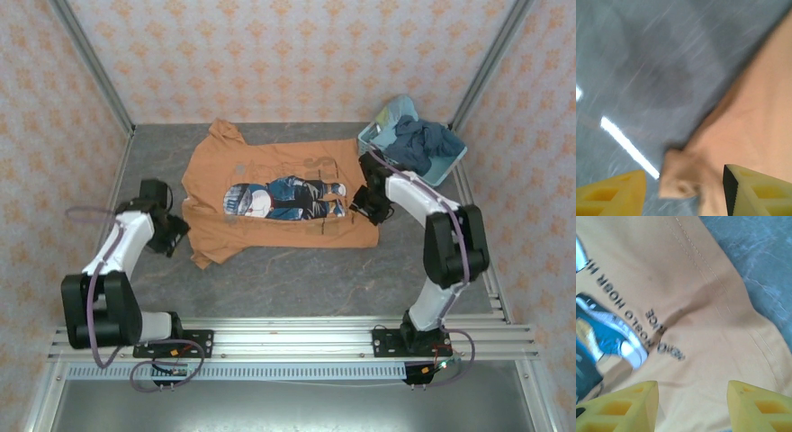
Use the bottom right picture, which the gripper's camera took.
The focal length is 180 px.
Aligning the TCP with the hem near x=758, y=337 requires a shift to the right.
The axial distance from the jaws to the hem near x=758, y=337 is 4 centimeters.
